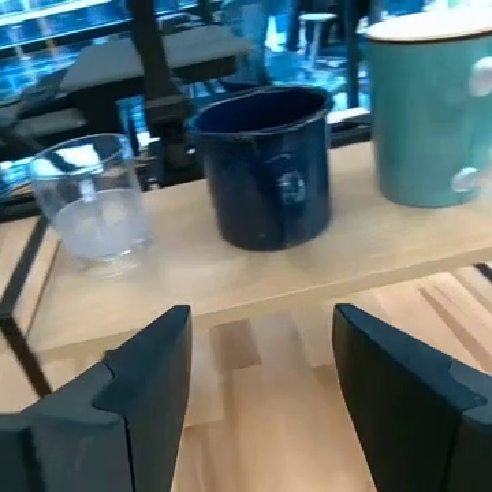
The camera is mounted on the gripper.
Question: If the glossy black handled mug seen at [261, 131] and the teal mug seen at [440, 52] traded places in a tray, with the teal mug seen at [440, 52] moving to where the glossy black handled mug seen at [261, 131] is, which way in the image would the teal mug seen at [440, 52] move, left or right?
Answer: Left

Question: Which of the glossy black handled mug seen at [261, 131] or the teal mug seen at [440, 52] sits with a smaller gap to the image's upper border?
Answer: The teal mug

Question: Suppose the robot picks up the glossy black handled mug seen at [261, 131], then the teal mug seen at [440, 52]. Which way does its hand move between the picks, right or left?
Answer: Right

